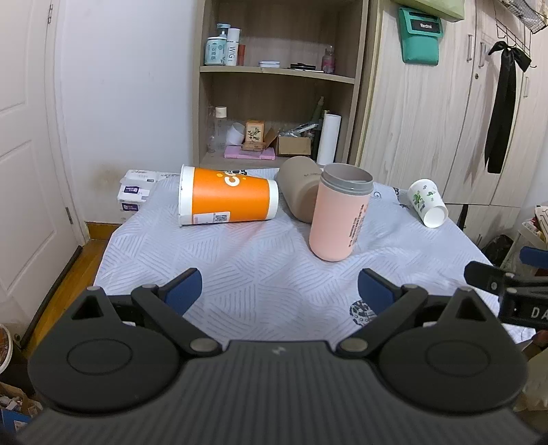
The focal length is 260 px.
Where is the beige cup at x=297, y=178 relative to the orange cup at x=212, y=196 in the image, left or right? right
To get to the orange cup at x=212, y=196, must the pink tumbler move right or left in the picture? left
If the fingers spread to 10 cm, is the orange cup at x=212, y=196 narrow enough for them? True or false? True.
Would the pink tumbler turn out too wide for fingers spreading to 3 cm? True or false? True.
